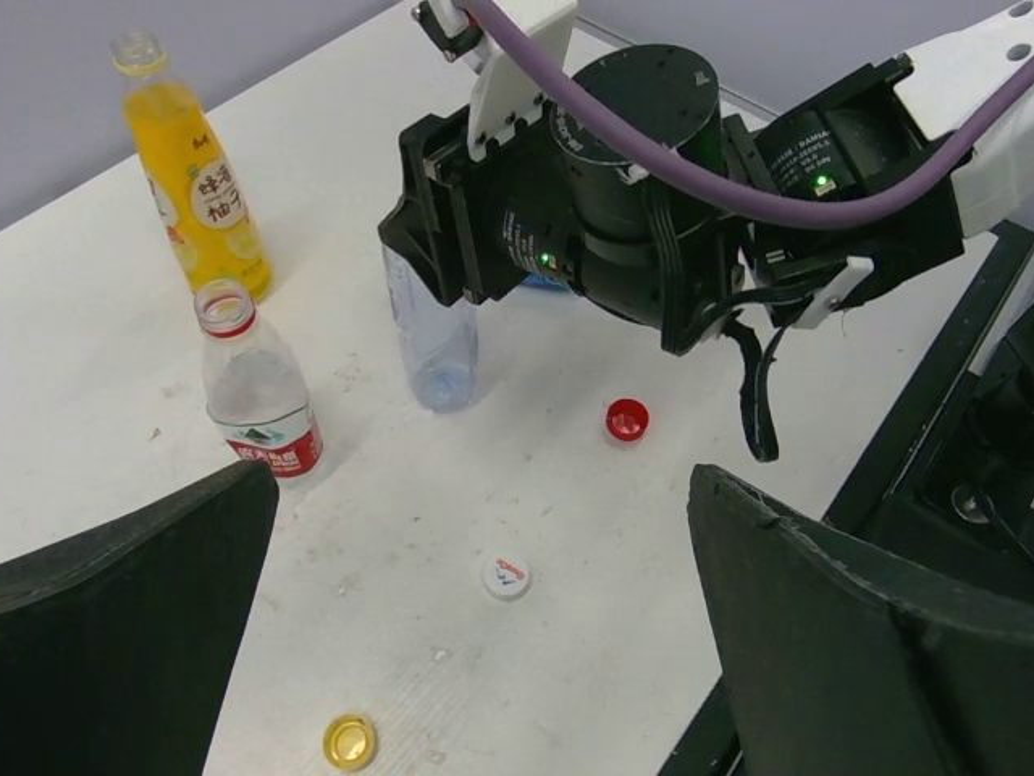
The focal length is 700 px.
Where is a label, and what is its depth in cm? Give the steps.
Pixel: (281, 443)
Edges: (236, 451), (321, 437)
Apparent size = √((321 - 236)² + (451 - 437)²) = 86 px
Actual size ≈ 5.5 cm
Distance from the camera = focal length · actual size / apparent size = 700 · 5.5 / 86 = 44.8 cm
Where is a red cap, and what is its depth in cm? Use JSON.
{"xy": [629, 416], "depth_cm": 54.5}
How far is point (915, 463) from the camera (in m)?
0.531
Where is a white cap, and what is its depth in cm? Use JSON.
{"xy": [504, 566], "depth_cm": 47.7}
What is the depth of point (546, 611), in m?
0.468
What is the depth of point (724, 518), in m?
0.124
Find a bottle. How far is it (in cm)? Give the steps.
Pixel: (191, 177)
Edges: (150, 182), (222, 153)
Apparent size = √((222 - 150)² + (182 - 153)²) = 78 px
Actual size ≈ 5.3 cm
Distance from the camera = focal length · actual size / apparent size = 700 · 5.3 / 78 = 47.6 cm
